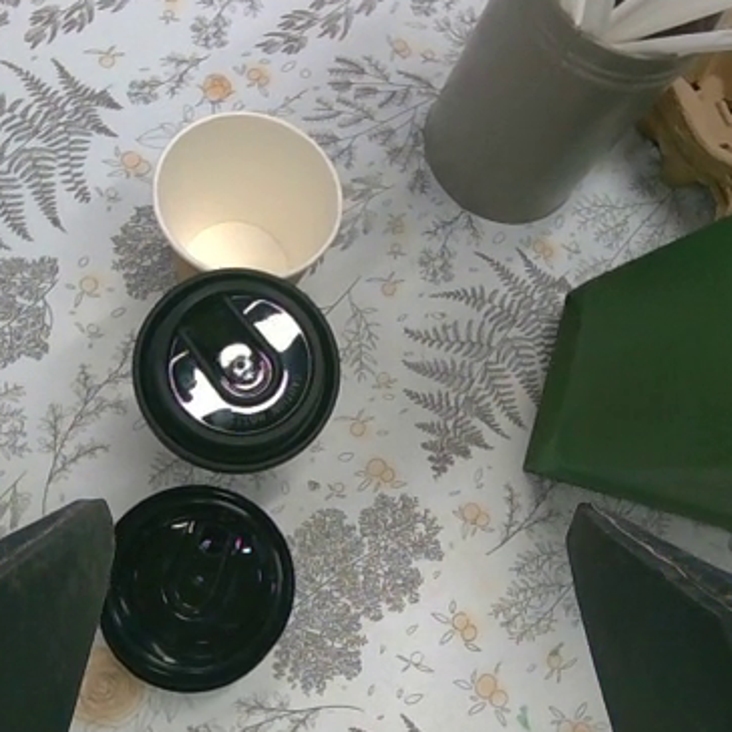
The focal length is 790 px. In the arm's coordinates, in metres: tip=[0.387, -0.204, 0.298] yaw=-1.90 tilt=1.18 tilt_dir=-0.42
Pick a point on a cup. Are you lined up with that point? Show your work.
Cup: at (248, 190)
Going straight down, the gripper lands at: (235, 606)
Gap right in the image ~ -0.005 m
Gap up in the image ~ 0.216 m
Image right, in the arm's axes = (cos(yaw), sin(yaw)) = (cos(-1.90), sin(-1.90)) = (-0.323, -0.946)
Image up, in the arm's axes = (-sin(yaw), cos(yaw)) = (0.946, -0.323)
Move = gap right * image right + gap up * image up = -0.005 * (-0.323, -0.946) + 0.216 * (0.946, -0.323) = (0.206, -0.065) m
Target = tip + move = (0.387, -0.204) + (0.206, -0.065) = (0.593, -0.269) m
Distance to move = sqrt(0.206**2 + (-0.065)**2) = 0.216 m
Lined up (within 0.02 m)? 0.216 >= 0.02, so no
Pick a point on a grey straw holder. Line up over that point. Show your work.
Grey straw holder: at (525, 109)
Going straight down, the gripper lands at: (235, 606)
Gap right in the image ~ 0.131 m
Gap up in the image ~ 0.249 m
Image right, in the arm's axes = (cos(yaw), sin(yaw)) = (cos(-1.90), sin(-1.90)) = (-0.323, -0.946)
Image up, in the arm's axes = (-sin(yaw), cos(yaw)) = (0.946, -0.323)
Move = gap right * image right + gap up * image up = 0.131 * (-0.323, -0.946) + 0.249 * (0.946, -0.323) = (0.193, -0.204) m
Target = tip + move = (0.387, -0.204) + (0.193, -0.204) = (0.580, -0.408) m
Distance to move = sqrt(0.193**2 + (-0.204)**2) = 0.281 m
Lined up before moving (within 0.02 m)? 0.281 >= 0.02, so no
